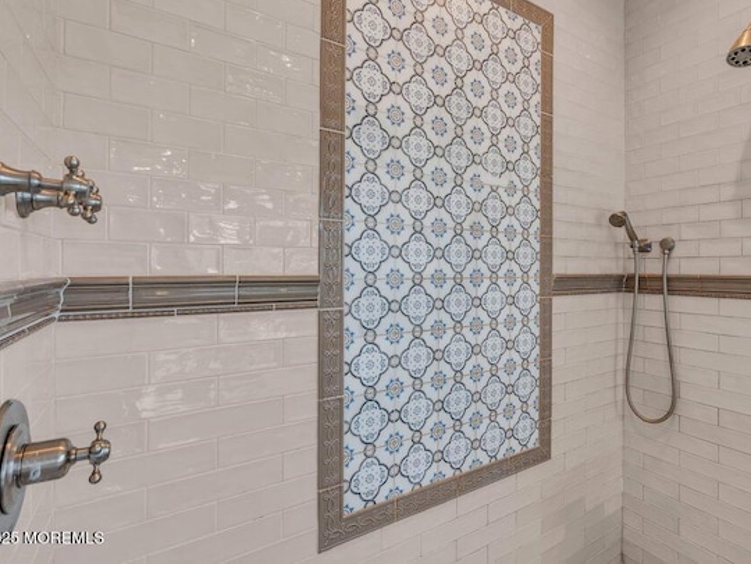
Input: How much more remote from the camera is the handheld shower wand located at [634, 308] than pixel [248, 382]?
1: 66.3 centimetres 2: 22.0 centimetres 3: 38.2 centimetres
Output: 1: 66.3 centimetres
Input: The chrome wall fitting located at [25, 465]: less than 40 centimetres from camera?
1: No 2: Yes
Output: 1: No
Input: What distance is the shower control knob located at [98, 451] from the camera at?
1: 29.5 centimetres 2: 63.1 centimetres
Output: 2: 63.1 centimetres
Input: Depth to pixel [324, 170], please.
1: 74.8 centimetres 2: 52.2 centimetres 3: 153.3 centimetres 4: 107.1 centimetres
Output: 4: 107.1 centimetres
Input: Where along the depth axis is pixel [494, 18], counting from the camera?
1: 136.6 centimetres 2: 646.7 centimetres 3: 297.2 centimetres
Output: 1: 136.6 centimetres
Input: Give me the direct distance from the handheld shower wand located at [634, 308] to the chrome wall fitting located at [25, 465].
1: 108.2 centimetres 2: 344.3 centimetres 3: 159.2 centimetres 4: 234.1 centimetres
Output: 3: 159.2 centimetres
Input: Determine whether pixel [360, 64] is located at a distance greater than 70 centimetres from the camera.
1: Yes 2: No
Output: 1: Yes
